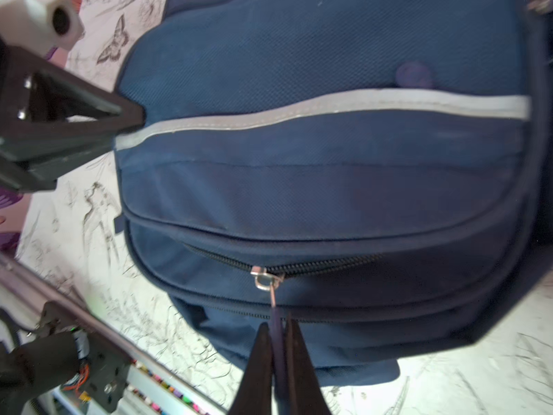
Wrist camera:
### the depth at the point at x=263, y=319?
0.121 meters

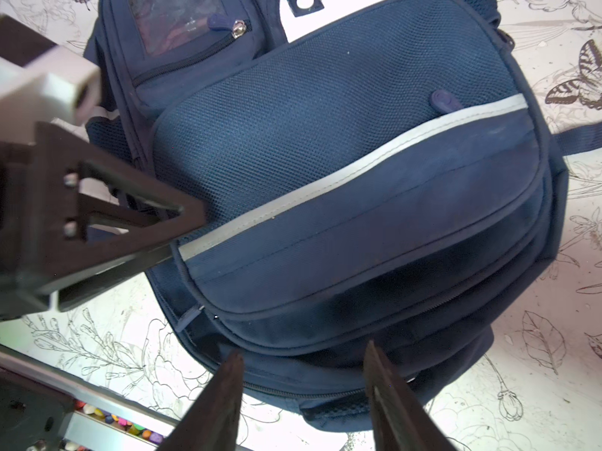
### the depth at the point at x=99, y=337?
0.249 meters

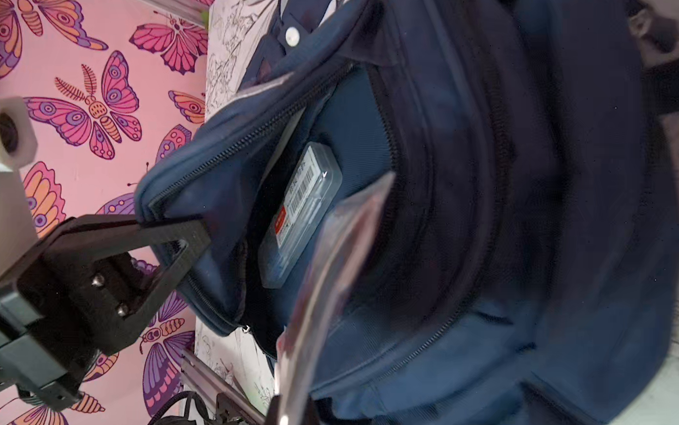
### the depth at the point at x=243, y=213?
0.203 meters

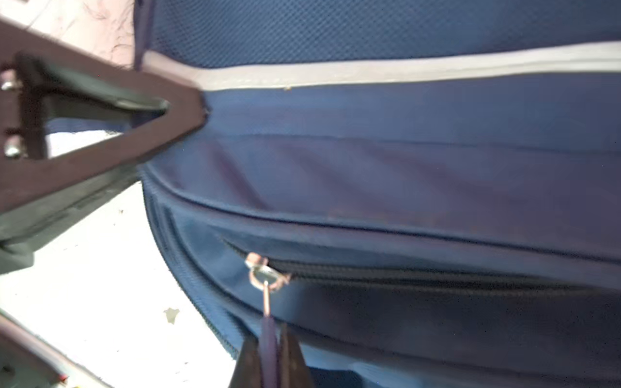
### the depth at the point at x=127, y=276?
0.255 meters

